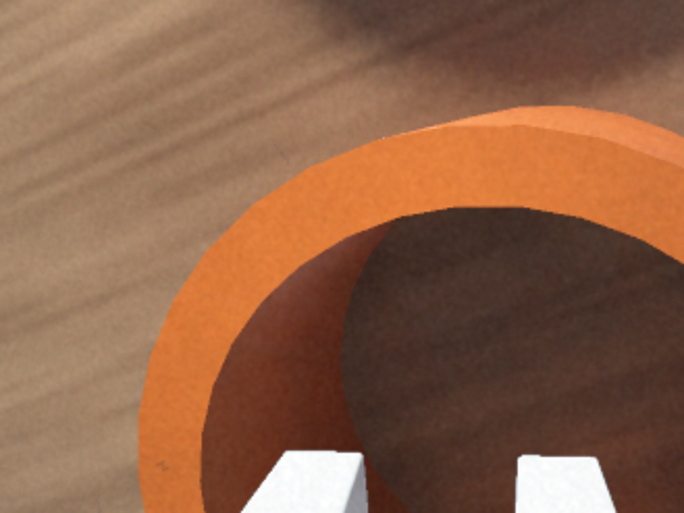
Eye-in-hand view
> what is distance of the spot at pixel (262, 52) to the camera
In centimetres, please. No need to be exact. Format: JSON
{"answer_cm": 14}
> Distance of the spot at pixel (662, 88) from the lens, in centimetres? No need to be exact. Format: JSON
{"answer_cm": 12}
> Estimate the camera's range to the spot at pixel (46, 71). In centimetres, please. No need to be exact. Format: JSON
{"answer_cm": 16}
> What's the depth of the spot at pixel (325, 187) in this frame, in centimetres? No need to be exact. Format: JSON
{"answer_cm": 9}
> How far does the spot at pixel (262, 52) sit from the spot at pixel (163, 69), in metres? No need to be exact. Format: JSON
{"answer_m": 0.02}
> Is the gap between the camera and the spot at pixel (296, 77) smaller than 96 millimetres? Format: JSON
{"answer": false}
